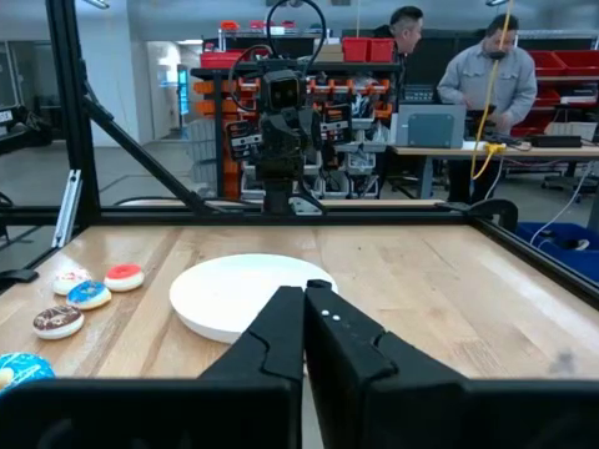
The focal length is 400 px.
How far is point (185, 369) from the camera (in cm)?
35.9
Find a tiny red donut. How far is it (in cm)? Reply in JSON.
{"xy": [126, 270], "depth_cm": 52.1}
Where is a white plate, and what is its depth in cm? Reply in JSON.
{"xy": [224, 291], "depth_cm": 48.7}
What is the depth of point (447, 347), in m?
0.39
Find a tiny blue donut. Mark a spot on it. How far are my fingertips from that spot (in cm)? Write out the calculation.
Where the fingertips would meet: at (302, 294), depth: about 10.9 cm
Tiny blue donut: at (90, 294), depth: about 45.6 cm
Forward = object depth - fingertip depth = 45.6 - 10.9 = 34.7 cm
Right of the fingertips: about -20.8 cm
Down from the fingertips: about 6.0 cm
Distance = sqrt(forward^2 + right^2 + down^2) = sqrt(34.7^2 + (-20.8)^2 + 6.0^2) = 40.9 cm
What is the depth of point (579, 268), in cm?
214.4
